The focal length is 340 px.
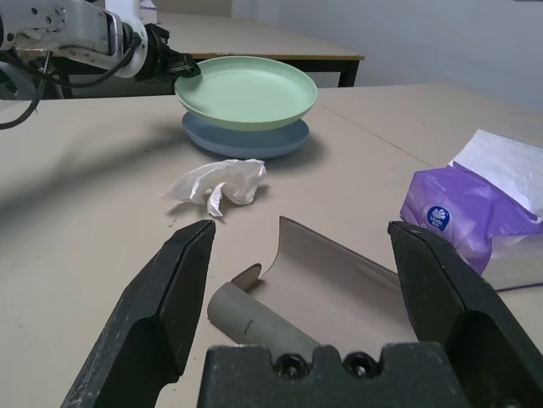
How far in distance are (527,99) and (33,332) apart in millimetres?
1569

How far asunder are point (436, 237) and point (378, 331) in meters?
0.165

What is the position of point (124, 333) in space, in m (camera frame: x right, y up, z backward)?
(-0.030, -0.028, -0.070)

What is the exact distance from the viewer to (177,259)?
0.307ft

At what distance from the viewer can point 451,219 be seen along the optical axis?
302 millimetres

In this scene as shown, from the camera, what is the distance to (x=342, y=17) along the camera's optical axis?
1.803m

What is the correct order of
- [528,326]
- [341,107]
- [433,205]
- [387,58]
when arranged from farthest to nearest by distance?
[387,58] > [341,107] > [433,205] > [528,326]

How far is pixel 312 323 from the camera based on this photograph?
242mm

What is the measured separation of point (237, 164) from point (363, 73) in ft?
5.544

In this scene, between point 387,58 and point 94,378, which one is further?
point 387,58

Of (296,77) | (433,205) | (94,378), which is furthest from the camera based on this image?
(296,77)

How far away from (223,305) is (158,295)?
15.0 cm

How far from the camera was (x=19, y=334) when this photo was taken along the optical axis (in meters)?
0.207

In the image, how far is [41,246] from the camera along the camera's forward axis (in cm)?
27.2

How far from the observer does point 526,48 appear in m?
1.193

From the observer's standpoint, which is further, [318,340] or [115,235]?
[115,235]

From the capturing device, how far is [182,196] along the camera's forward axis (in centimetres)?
33.0

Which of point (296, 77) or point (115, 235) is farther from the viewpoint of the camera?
point (296, 77)

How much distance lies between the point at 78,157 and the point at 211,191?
19.1cm

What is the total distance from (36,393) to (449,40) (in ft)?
5.606

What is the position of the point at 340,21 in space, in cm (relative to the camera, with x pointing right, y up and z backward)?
(39.5, 97.9, -181.6)

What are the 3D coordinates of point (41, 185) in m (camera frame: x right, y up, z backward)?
(-0.235, 0.016, -0.344)

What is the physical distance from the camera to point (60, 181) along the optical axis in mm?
356
